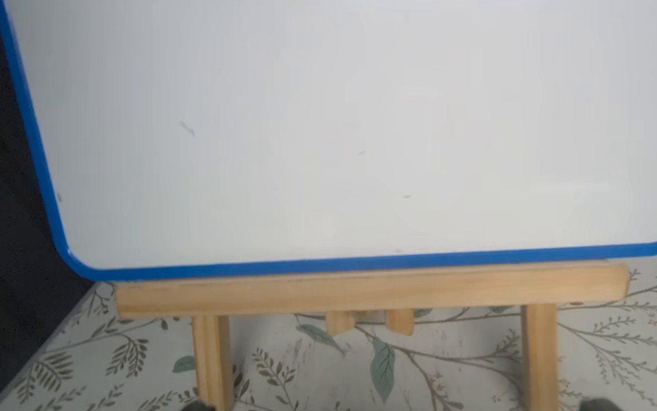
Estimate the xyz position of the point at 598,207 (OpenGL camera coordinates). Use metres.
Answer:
(0.120, -0.001, -0.149)

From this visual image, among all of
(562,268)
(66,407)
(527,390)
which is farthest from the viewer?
(66,407)

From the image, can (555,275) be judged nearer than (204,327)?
Yes

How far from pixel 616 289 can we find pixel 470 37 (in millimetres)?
114

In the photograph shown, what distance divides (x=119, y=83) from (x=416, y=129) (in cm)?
13.3

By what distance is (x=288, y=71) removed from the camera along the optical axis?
167 mm

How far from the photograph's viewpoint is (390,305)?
0.163m

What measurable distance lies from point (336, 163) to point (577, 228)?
11.2 centimetres

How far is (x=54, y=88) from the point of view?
7.63 inches

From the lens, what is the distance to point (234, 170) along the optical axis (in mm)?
183

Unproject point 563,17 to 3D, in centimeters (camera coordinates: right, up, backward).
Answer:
(9.4, 7.0, -13.6)

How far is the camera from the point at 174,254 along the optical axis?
0.656ft

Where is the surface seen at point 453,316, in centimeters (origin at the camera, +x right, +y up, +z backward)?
(8.6, -7.1, -24.6)

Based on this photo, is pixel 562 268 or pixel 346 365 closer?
pixel 562 268

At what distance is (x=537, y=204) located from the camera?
0.507 ft

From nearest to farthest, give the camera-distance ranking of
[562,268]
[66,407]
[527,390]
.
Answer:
[562,268] < [527,390] < [66,407]

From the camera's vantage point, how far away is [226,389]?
22.5 cm

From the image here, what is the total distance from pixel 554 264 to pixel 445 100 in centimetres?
8.2

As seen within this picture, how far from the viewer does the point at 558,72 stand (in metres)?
0.141

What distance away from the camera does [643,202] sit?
0.472 feet

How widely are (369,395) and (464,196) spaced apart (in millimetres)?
127

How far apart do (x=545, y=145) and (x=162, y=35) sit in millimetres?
170

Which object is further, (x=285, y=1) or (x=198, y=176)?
(x=198, y=176)
